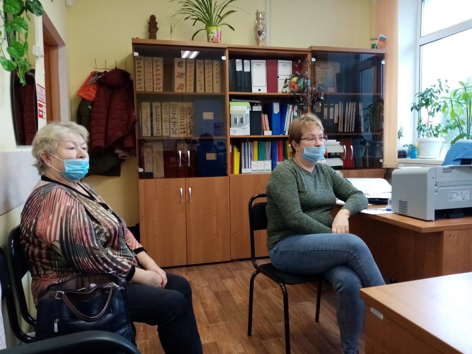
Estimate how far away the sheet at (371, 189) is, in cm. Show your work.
Opposite edges: (351, 184), (391, 185)
Real size ≈ 23.2 cm
Apparent size = √((391 − 351)² + (185 − 184)²) = 40 px
Focal length ≈ 350 px
Depth = focal length × real size ÷ apparent size = 350 × 23.2 ÷ 40 = 203.0 cm
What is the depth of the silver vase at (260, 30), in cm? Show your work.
Opposite edges: (260, 11), (259, 46)
Real size ≈ 33.9 cm
Apparent size = √((260 − 259)² + (46 − 11)²) = 35 px
Depth = focal length × real size ÷ apparent size = 350 × 33.9 ÷ 35 = 339.0 cm
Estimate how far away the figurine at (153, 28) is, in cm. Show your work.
Opposite edges: (153, 14), (153, 39)
Real size ≈ 22.1 cm
Apparent size = 39 − 14 = 25 px
Depth = focal length × real size ÷ apparent size = 350 × 22.1 ÷ 25 = 309.4 cm
